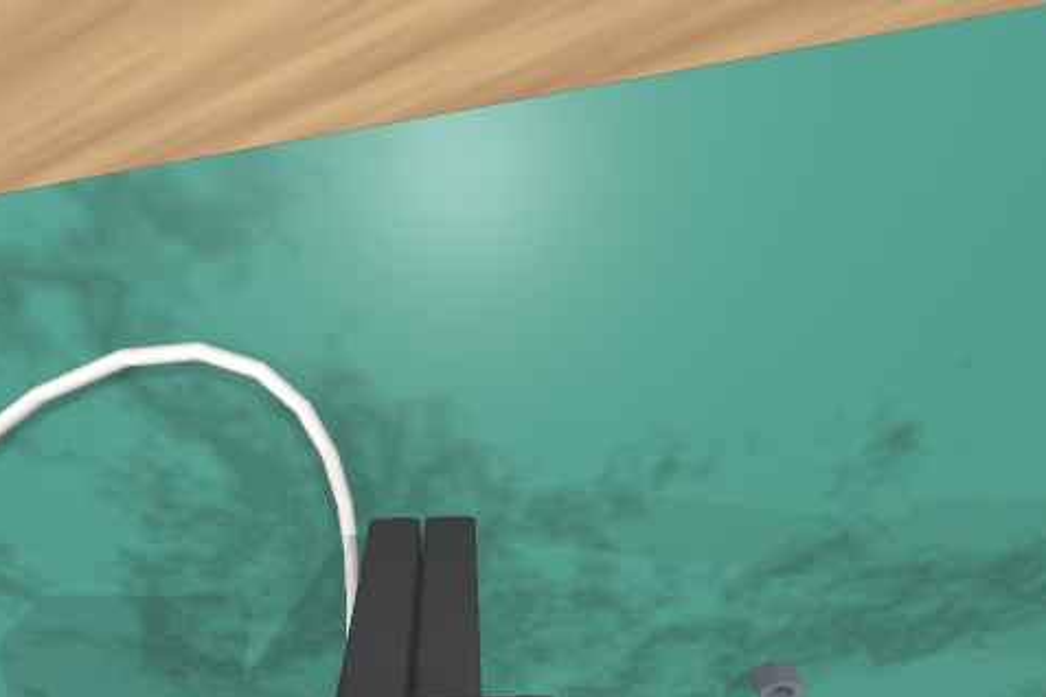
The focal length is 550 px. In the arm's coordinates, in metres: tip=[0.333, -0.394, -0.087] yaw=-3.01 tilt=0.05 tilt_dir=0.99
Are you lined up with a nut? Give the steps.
Nut: pixel (772, 678)
Going straight down, the gripper lands at: (428, 502)
Offset right in the image ≈ 0.105 m
Offset up in the image ≈ -0.070 m
Image right, in the arm's axes = (cos(yaw), sin(yaw)) = (cos(-3.01), sin(-3.01)) = (-0.991, -0.131)
Image up, in the arm's axes = (-sin(yaw), cos(yaw)) = (0.131, -0.991)
Move = offset right * image right + offset up * image up = 0.105 * (-0.991, -0.131) + (-0.070) * (0.131, -0.991) = (-0.113, 0.056) m
New position = tip + move = (0.333, -0.394) + (-0.113, 0.056) = (0.220, -0.338) m
Length of the move = sqrt((-0.113)^2 + 0.056^2) = 0.126 m
Lined up (within 0.02 m)? 0.126 >= 0.02, so no
